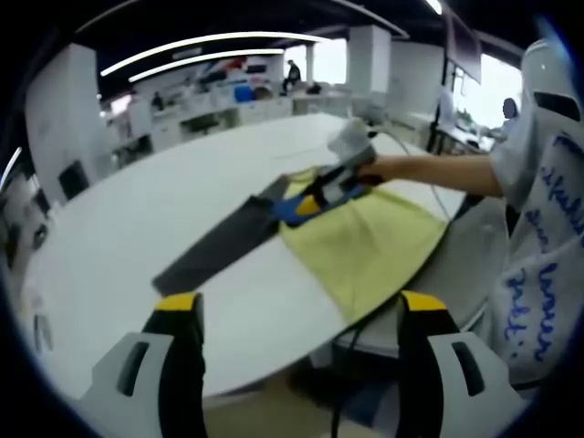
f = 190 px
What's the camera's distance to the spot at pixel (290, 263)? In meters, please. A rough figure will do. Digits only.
0.3
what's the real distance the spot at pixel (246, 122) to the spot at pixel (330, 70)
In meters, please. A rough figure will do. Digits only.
4.1
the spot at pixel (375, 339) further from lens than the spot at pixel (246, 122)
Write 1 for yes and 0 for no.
0
